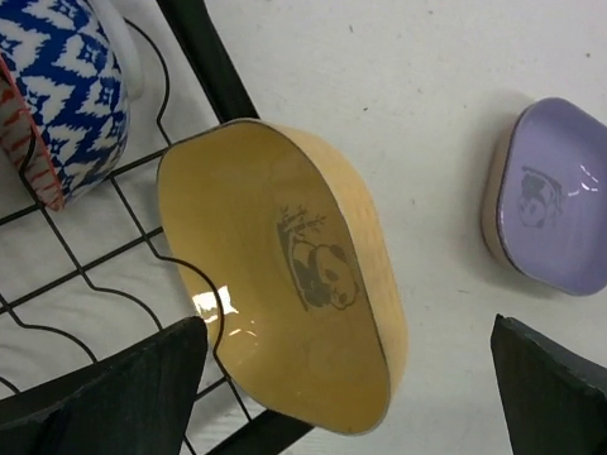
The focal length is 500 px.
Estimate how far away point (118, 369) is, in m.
0.105
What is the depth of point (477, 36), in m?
0.399
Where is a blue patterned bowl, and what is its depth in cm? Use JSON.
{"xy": [55, 68], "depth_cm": 16.8}
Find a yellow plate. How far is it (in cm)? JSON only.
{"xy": [287, 283], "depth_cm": 26.3}
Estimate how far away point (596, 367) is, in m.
0.102
